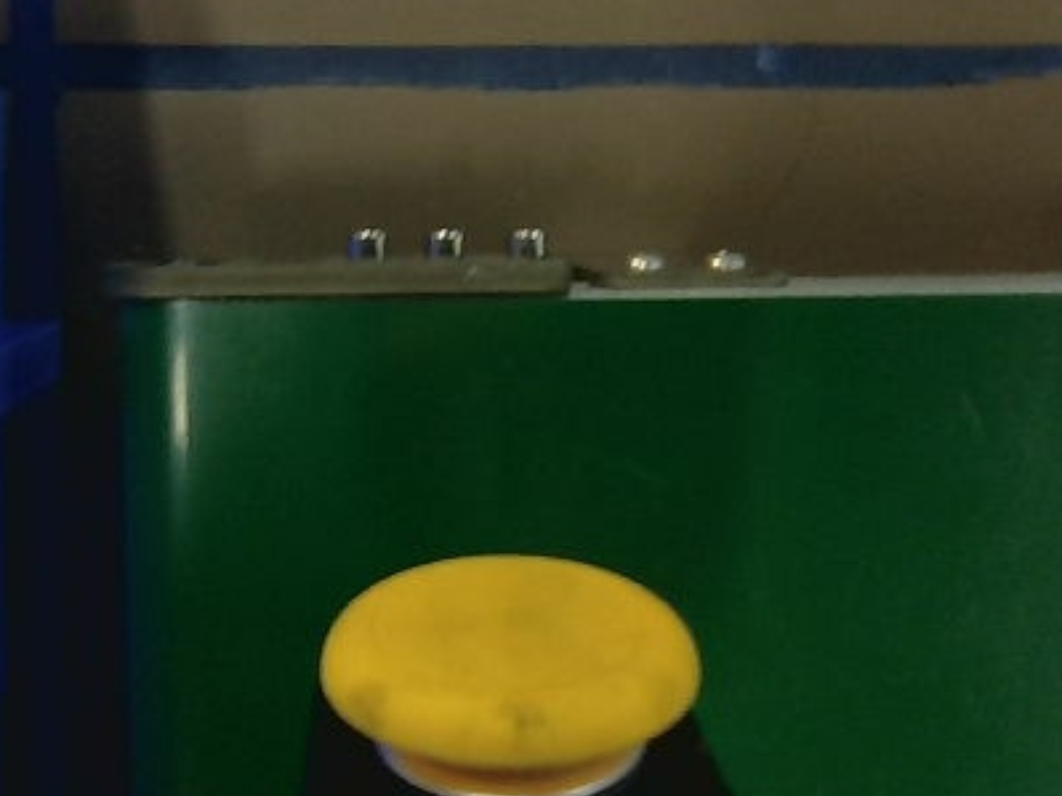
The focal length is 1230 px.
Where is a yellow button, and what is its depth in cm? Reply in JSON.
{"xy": [472, 661], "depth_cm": 13.5}
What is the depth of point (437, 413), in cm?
21.2
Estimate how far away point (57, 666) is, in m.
0.28
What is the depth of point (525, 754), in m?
0.12
